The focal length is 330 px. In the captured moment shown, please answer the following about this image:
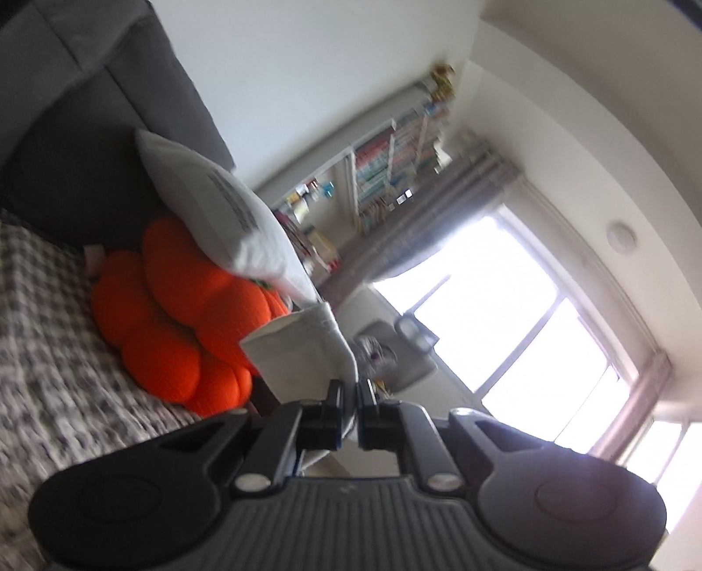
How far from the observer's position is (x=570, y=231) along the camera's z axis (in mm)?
2134

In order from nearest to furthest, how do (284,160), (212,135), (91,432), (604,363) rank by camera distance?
1. (91,432)
2. (212,135)
3. (284,160)
4. (604,363)

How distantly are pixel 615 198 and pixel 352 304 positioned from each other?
2.022 meters

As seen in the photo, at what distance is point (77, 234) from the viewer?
444mm

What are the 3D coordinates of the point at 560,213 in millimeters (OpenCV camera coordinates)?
(1708, -772, 2144)

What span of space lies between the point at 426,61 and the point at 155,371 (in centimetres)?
171.5

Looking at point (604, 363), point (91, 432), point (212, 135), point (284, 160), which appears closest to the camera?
point (91, 432)

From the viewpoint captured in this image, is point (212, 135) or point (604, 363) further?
point (604, 363)

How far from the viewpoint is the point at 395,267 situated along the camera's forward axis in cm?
217.0

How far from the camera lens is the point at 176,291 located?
0.433 meters

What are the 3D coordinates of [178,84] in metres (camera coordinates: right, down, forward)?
(-0.365, -0.490, 0.521)

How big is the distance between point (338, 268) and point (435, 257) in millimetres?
773

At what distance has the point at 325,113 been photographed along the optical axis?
118.8 centimetres

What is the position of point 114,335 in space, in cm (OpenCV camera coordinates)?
(-34.2, 3.7, 39.7)

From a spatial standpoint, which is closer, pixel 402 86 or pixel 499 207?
pixel 402 86

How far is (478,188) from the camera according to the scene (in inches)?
85.55

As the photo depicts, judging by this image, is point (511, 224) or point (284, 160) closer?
point (284, 160)

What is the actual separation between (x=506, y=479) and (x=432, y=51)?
178.6 cm

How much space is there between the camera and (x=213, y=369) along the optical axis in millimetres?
504

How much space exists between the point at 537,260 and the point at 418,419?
8.972ft

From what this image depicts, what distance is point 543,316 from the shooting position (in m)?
2.248

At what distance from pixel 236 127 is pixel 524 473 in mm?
1171

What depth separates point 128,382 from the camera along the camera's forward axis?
0.391m
